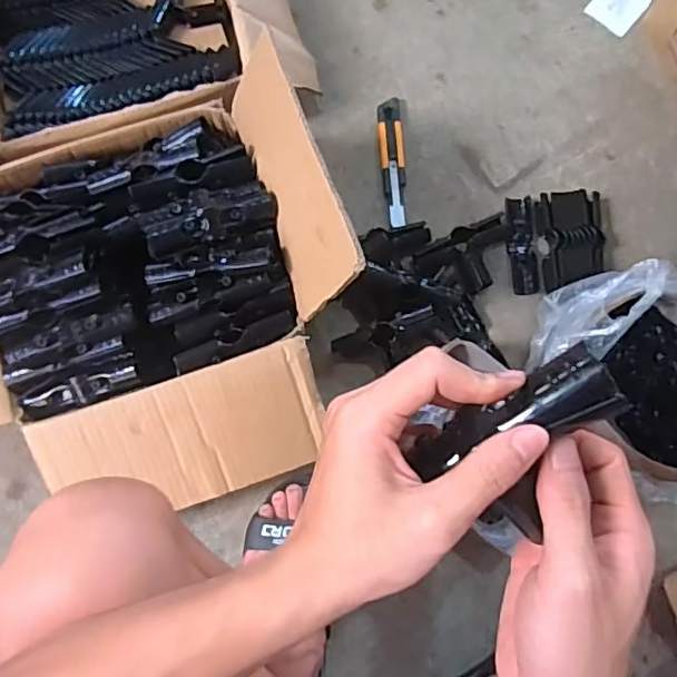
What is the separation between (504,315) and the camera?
80.9 centimetres

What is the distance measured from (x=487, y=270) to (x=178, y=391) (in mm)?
416

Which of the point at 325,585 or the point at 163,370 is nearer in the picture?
the point at 325,585

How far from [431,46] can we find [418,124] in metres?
0.13

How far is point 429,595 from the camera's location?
0.73 meters

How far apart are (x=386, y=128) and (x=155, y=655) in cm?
72.4

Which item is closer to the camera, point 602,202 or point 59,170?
point 59,170

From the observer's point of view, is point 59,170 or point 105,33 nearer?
point 59,170

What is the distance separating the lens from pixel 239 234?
0.66 m

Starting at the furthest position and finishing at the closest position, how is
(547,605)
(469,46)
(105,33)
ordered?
(469,46)
(105,33)
(547,605)

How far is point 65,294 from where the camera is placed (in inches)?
24.88

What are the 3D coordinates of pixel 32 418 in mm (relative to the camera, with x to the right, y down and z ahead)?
(-317, 83, 659)

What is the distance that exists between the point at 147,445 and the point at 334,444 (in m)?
0.42

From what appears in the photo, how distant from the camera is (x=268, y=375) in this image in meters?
0.67

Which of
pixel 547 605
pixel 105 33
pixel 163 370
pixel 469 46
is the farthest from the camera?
pixel 469 46

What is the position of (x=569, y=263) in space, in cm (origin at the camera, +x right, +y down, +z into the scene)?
(29.3, -9.5, 80.4)

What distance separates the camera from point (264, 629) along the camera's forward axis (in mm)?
289

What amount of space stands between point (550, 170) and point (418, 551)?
0.70m

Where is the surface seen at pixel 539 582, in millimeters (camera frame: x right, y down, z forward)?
(89, 108, 281)

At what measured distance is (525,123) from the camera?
0.87m

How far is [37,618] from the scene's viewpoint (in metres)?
0.34

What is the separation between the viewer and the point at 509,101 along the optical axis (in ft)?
2.90

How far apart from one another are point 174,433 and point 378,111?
0.51 metres
